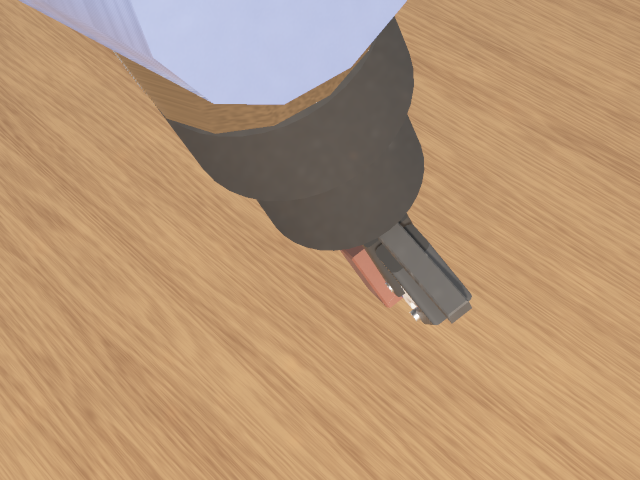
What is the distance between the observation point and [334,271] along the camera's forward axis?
0.660 meters

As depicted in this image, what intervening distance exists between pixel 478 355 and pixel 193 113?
0.329m

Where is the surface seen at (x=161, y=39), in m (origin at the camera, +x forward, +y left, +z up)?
(0.228, 0.030, 0.038)

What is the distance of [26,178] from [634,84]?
1.333 feet

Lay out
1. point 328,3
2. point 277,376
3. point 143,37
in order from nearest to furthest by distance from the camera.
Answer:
point 143,37 → point 328,3 → point 277,376

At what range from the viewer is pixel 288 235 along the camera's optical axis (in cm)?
38.8

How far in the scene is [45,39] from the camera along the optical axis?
888 millimetres

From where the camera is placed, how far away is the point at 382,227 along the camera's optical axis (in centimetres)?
37.9

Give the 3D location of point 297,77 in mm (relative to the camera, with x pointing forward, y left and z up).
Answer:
(262, 5, 36)

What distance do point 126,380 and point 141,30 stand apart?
395 mm

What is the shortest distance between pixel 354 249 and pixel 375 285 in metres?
0.015

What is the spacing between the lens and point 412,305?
42.9cm

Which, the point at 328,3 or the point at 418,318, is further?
the point at 418,318

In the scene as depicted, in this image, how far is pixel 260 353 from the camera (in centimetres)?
61.0

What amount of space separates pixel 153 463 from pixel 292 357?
94 mm

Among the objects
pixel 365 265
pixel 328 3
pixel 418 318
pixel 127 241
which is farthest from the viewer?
pixel 127 241

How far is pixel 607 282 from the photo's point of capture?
2.111 feet

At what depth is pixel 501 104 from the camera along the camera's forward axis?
0.791 m

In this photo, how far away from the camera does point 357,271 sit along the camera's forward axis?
17.59 inches

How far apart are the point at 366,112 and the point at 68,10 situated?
10.3 centimetres

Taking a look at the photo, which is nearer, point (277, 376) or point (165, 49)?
point (165, 49)

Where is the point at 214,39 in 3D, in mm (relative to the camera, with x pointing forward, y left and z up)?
(239, 21, 40)

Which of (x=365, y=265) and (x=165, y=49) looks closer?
(x=165, y=49)
